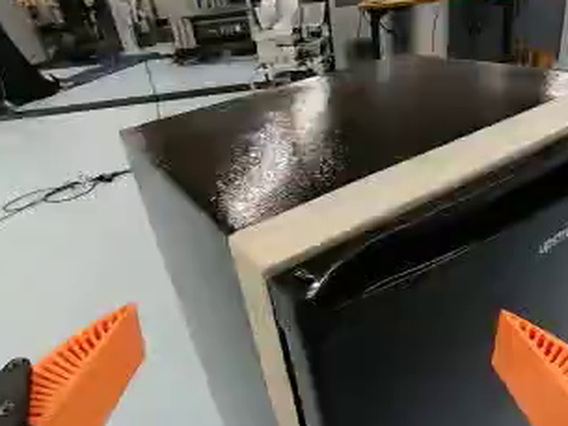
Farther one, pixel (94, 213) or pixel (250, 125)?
Pixel (94, 213).
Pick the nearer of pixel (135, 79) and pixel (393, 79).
Pixel (393, 79).
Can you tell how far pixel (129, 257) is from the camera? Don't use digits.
One hundred ninety-five centimetres.
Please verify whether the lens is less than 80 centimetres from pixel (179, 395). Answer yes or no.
No.
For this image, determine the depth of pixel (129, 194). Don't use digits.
Two hundred fifty-eight centimetres.
